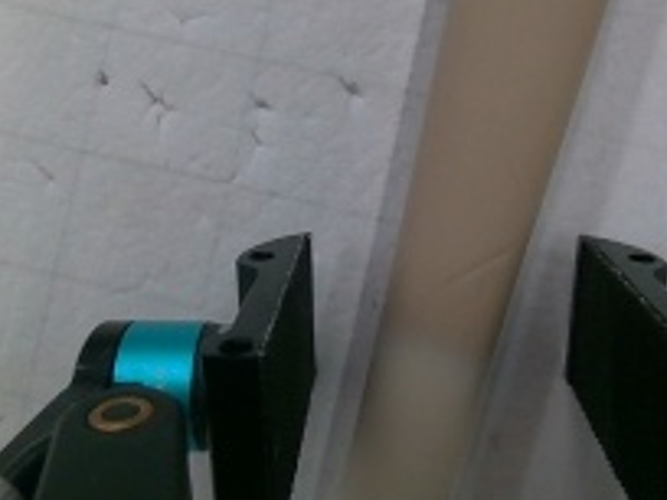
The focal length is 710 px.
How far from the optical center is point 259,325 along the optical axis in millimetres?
74

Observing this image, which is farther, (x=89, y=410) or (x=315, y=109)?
(x=315, y=109)

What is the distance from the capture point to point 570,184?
0.350ft

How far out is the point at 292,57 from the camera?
0.110m

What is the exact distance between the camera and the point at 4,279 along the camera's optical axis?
112mm

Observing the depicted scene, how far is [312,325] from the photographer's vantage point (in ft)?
0.346

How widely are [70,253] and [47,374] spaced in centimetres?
1.9

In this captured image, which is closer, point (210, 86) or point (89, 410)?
point (89, 410)

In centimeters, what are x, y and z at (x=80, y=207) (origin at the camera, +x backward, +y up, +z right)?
(-11.1, 0.7, -3.9)

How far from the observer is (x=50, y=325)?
111mm

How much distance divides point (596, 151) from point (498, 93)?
22mm

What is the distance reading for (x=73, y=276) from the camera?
111mm

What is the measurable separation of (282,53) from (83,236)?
1.64 inches

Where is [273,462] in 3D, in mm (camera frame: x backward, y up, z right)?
(-75, -22, -6)

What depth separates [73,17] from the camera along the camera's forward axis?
0.113 metres

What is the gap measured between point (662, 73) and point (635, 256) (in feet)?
0.121

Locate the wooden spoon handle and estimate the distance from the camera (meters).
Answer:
[501, 178], 0.092 meters
